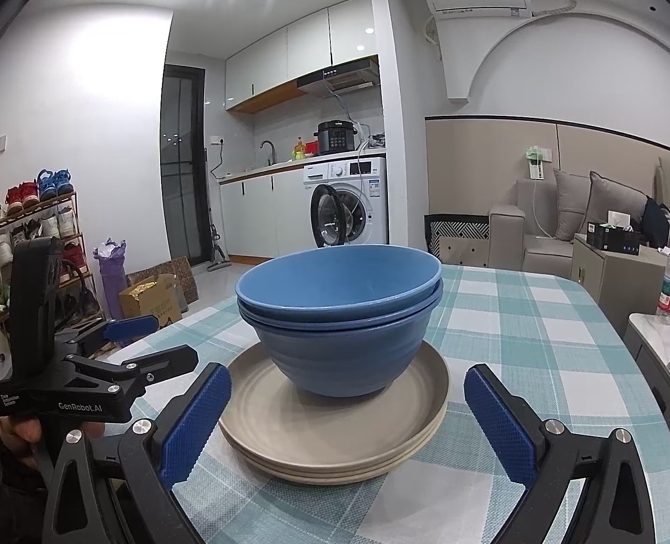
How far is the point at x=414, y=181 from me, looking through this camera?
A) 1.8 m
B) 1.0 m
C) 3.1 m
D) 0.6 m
A
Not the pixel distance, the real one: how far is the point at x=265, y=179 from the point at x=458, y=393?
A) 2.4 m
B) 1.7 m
A
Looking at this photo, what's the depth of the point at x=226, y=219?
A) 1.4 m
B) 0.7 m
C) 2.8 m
C
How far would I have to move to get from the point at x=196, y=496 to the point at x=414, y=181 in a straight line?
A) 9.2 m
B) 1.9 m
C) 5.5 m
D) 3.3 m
B
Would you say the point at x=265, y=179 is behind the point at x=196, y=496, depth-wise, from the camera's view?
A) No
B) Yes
B
